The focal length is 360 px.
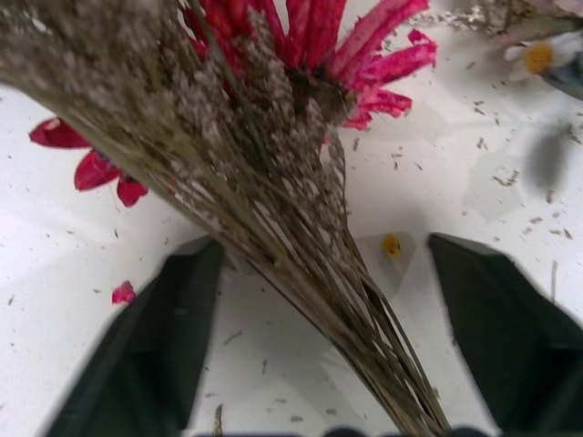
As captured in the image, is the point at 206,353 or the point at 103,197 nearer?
the point at 206,353

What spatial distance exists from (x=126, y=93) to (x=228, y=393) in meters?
0.090

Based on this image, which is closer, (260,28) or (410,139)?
(260,28)

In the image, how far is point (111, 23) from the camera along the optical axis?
0.230 feet

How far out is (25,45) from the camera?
0.070m

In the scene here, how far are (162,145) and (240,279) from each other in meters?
0.050

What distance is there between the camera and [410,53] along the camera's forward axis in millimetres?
89

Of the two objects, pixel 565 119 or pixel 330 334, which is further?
pixel 565 119

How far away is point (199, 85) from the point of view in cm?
8.0

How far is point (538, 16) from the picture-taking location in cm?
10.0

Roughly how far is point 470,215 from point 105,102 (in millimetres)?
111

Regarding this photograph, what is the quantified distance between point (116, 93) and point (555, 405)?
0.340ft

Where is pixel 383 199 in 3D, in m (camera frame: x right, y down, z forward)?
(0.030, -0.007, 0.118)

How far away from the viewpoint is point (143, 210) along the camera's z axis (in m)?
0.113

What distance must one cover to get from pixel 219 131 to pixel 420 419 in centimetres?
9.6

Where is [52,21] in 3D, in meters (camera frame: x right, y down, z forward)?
(-0.046, -0.039, 0.069)

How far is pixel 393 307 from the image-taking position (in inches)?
4.50

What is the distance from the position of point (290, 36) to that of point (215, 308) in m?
0.075

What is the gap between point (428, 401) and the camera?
104mm

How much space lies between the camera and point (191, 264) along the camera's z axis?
0.276ft

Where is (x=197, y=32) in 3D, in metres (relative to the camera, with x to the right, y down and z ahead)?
(-0.022, -0.044, 0.083)
